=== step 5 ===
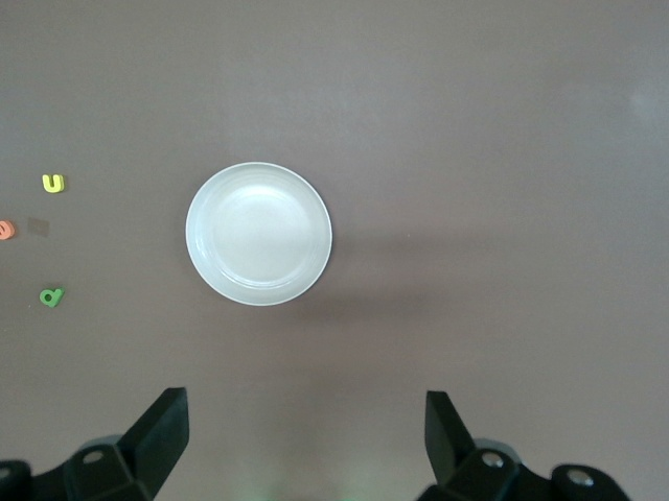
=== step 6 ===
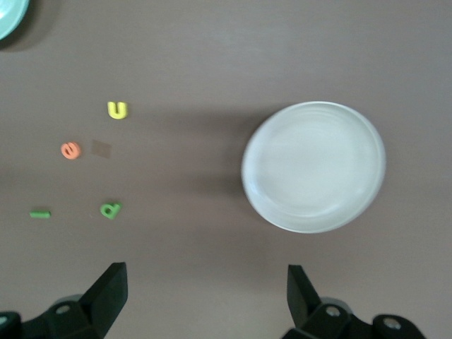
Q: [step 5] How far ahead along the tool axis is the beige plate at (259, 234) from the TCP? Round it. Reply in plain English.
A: About 16in, forward only.
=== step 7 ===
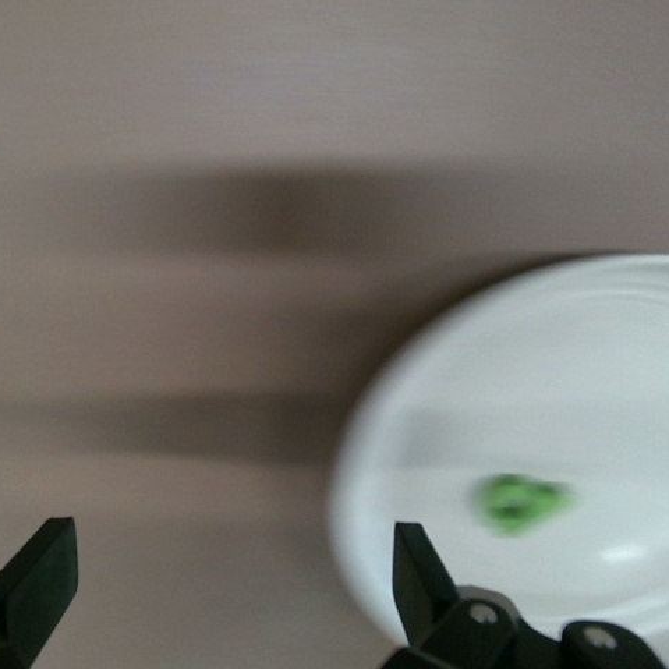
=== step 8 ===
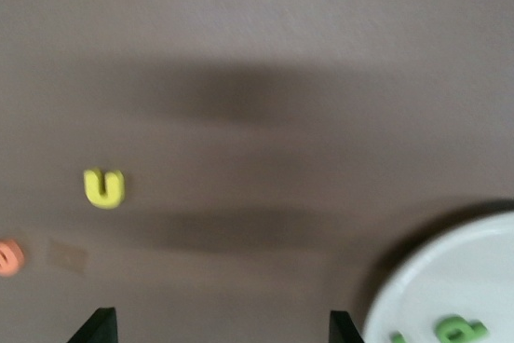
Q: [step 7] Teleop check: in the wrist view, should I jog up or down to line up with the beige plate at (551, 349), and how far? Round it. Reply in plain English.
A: You need 2in up.
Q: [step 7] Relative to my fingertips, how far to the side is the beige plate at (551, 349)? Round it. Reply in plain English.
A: Looks like 5in to the right.
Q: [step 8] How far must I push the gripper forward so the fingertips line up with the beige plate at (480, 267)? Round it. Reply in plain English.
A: 3in from the fingertips.
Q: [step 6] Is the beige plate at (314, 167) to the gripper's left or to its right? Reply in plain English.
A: It's right for the beige plate at (314, 167).
